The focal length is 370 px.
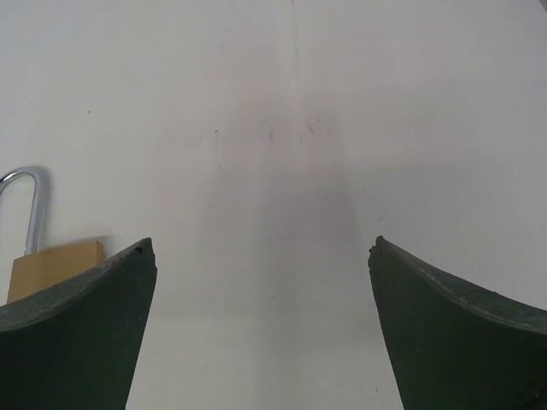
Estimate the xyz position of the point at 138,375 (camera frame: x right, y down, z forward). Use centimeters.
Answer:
(-7.9, 9.9, 21.1)

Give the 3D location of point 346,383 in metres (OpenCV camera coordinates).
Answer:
(0.040, 0.098, 0.202)

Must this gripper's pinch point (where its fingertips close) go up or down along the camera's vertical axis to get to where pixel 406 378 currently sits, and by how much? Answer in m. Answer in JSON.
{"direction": "down", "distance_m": 0.036}

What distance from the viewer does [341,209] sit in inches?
10.01

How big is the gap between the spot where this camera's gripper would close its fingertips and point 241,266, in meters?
0.094

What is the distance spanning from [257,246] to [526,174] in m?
0.193

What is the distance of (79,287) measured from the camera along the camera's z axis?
9.3 centimetres

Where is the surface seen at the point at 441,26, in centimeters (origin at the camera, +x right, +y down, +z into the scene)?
(15.6, -16.6, 34.1)

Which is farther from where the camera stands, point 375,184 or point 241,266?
point 375,184

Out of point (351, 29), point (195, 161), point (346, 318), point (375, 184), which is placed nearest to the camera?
point (346, 318)

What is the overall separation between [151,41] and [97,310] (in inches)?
13.25

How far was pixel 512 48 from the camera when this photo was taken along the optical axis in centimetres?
31.9

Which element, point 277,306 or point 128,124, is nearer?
point 277,306

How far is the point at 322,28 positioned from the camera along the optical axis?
35.1 cm

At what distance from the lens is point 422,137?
279 millimetres

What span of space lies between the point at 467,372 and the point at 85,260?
0.225 meters

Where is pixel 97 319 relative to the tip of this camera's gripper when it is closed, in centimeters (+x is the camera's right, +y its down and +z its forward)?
(-4.1, 1.2, -5.6)

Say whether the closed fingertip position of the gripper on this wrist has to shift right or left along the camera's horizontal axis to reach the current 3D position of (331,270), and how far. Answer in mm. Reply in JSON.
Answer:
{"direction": "right", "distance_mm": 40}

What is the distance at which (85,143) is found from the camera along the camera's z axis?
0.989 ft

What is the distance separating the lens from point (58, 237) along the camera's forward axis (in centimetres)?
25.9

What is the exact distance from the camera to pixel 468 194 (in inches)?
9.95

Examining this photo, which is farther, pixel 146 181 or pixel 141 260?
pixel 146 181

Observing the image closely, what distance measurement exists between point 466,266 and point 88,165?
0.282 m

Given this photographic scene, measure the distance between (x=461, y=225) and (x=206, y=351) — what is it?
0.180 m

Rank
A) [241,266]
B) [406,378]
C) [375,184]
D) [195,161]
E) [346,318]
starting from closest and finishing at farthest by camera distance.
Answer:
[406,378], [346,318], [241,266], [375,184], [195,161]

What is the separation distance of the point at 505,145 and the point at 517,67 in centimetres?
8.8

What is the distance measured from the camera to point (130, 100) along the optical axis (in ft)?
1.058
